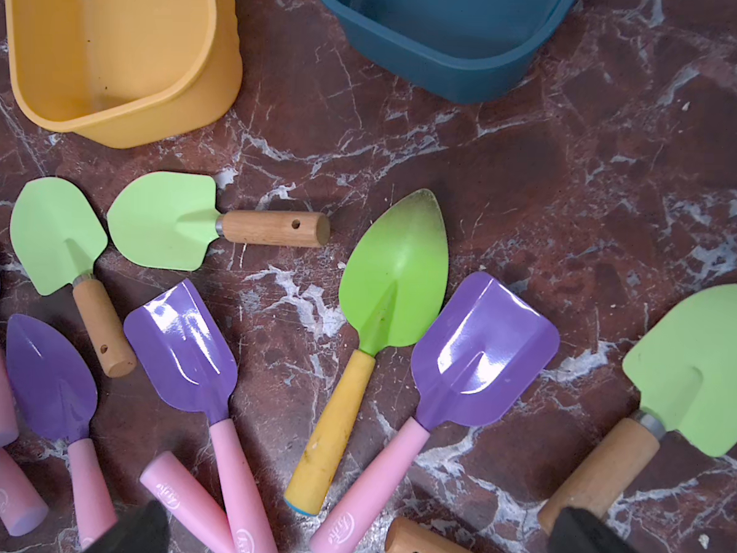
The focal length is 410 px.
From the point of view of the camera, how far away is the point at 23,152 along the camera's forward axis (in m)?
0.369

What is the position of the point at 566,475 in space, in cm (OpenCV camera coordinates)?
(12.7, 11.9, 26.8)

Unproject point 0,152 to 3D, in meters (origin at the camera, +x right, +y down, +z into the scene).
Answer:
(-0.339, -0.106, 0.374)

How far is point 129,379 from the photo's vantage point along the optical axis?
0.327 m

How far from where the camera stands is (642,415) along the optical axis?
0.253 m

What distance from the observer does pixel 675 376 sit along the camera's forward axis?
261 mm

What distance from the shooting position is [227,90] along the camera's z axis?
1.027 ft

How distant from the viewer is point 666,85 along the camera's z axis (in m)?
0.283

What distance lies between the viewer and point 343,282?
0.297m

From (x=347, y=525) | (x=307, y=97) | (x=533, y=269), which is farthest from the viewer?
(x=307, y=97)

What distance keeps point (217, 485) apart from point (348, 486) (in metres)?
0.100

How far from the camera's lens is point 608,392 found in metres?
0.269

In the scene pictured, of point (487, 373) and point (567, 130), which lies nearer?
point (487, 373)

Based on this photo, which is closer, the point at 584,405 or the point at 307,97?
the point at 584,405

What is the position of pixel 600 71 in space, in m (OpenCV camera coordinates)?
(0.157, -0.130, 0.291)

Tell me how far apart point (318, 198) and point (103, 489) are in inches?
10.31

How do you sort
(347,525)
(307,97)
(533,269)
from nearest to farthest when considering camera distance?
(347,525) → (533,269) → (307,97)

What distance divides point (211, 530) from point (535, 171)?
1.055ft

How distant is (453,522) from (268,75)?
1.108ft

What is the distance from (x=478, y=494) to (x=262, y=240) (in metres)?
0.219

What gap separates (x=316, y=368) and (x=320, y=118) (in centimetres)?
17.7

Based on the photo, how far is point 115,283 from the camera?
1.110 feet

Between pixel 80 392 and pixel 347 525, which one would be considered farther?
pixel 80 392
